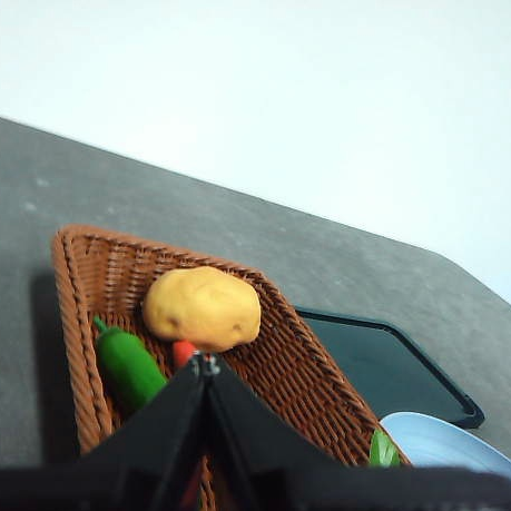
Am I, at my fingertips, closer than 52 cm to the brown wicker basket at (106, 269)? Answer in JSON.
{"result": true}
I need to center on the small green pepper at (134, 375). Shift left or right? Answer in JSON.
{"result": "left"}
From where this photo was taken, how far away is the small green pepper at (134, 375) (centimeters)? Answer in JSON.
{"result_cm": 29.4}
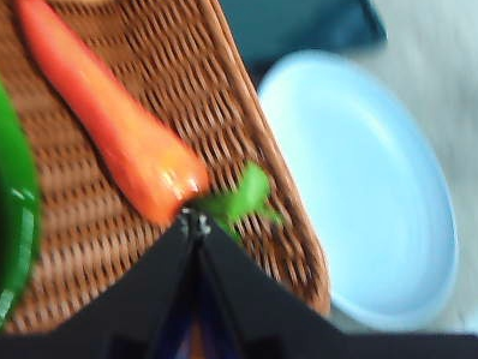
Am I, at my fingertips, closer than 24 cm to the carrot at (153, 166)? Answer in JSON.
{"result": true}
I need to center on the plate at (363, 166). Shift left or right? Answer in JSON.
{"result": "right"}
From where this photo was taken, how far away is the plate at (363, 166) (centimeters)? Answer in JSON.
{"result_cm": 43.7}
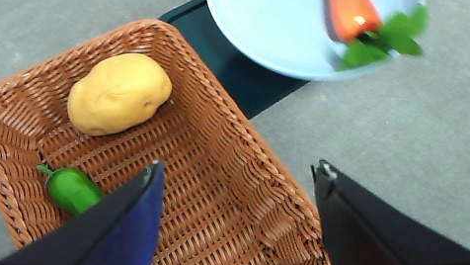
Am I, at my fingertips, closer than 70 cm to the carrot at (354, 16)? Answer in JSON.
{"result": true}
I need to center on the green pepper at (73, 193). Shift left or right? Answer in JSON.
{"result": "left"}
From where this photo was taken, how far away is the green pepper at (73, 193) (centimeters)? Answer in JSON.
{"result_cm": 36.4}
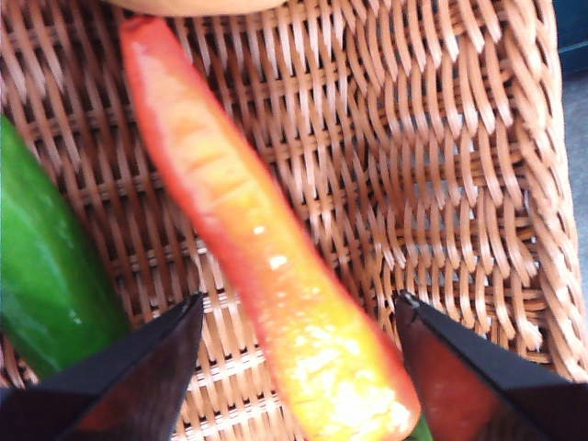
Am I, at my fingertips, closer than 3 cm to the small green pepper at (62, 312)? Answer in JSON.
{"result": false}
I need to center on the brown wicker basket at (402, 119). Shift left or right? Answer in JSON.
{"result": "right"}
From where this photo was taken, how far away is the brown wicker basket at (402, 119) (centimeters)? Answer in JSON.
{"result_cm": 14.1}
